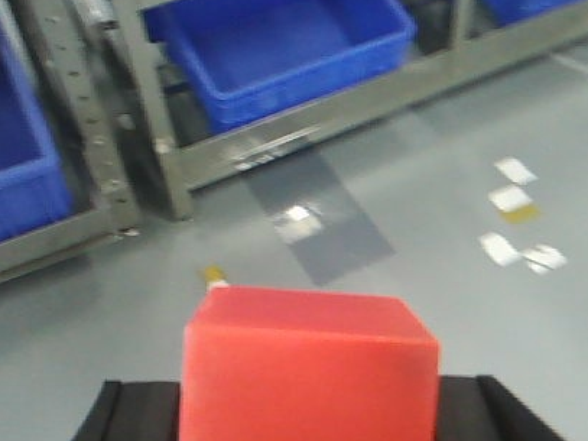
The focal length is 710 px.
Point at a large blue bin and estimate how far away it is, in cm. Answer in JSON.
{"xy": [273, 41], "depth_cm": 145.1}
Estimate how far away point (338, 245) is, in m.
1.28
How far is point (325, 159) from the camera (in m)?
1.42
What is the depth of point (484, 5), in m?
1.69
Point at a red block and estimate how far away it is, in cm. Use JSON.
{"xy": [312, 388], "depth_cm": 10.1}
